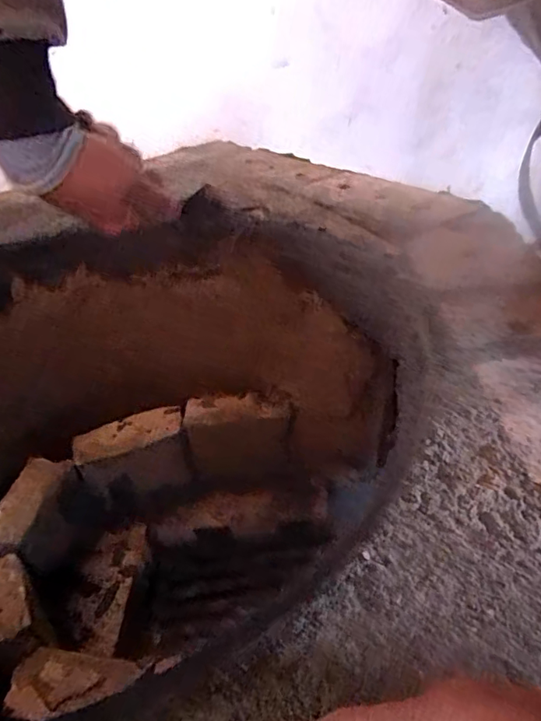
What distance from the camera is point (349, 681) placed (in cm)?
18.0

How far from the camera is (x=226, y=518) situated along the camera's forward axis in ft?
2.123

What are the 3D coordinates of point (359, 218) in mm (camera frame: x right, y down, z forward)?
(101, -159, 591)

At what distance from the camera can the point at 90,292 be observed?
64.9cm

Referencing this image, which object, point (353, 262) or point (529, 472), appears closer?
point (529, 472)

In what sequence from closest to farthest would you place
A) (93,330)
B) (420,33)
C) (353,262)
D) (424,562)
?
(424,562)
(353,262)
(93,330)
(420,33)

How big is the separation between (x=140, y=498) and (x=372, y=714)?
566mm

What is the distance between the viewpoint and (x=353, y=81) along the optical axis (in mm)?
1190

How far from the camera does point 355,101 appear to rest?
1215 millimetres

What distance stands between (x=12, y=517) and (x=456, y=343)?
0.476 meters

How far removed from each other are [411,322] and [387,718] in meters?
0.308

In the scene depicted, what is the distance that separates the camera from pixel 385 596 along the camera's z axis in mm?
209

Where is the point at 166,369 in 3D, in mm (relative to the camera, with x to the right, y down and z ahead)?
(-148, 14, 736)

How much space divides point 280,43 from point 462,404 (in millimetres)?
997

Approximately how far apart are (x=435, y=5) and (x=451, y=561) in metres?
1.409

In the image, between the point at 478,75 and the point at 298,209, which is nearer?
the point at 298,209

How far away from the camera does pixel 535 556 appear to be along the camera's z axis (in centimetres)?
21.8

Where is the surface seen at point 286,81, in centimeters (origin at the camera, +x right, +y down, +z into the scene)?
(3.5, -57.0, 109.3)

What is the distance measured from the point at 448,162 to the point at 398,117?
255 millimetres

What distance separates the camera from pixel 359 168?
1293 millimetres

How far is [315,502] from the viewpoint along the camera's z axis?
0.644m

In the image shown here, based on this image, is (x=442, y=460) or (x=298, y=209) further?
(x=298, y=209)

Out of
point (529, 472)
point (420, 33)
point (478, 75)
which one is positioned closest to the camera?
point (529, 472)
